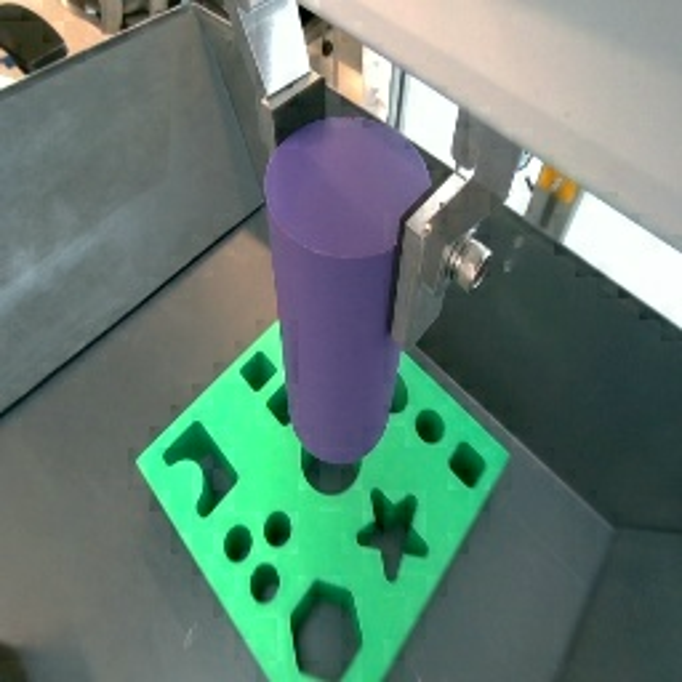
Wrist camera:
camera to the spot at pixel (x=17, y=257) distance pls
Answer in a sentence.
It's about 17.0 inches away.
camera to the spot at pixel (x=161, y=592) distance pls
Answer in a sentence.
It's about 13.9 inches away.
camera to the spot at pixel (x=105, y=347) distance pls
Answer in a sentence.
It's about 18.4 inches away.
camera to the spot at pixel (x=347, y=486) distance pls
Answer in a sentence.
It's about 15.5 inches away.
camera to the spot at pixel (x=454, y=502) distance pls
Answer in a sentence.
It's about 13.4 inches away.
camera to the spot at pixel (x=467, y=262) distance pls
Answer in a sentence.
It's about 4.3 inches away.
Checking: how far is the spot at pixel (x=105, y=347) from the spot at pixel (x=17, y=257)? Tell me briefly.
4.3 inches
Say how far the spot at pixel (x=454, y=502) is from the spot at pixel (x=347, y=486). Tell me briefly.
4.0 inches or so.
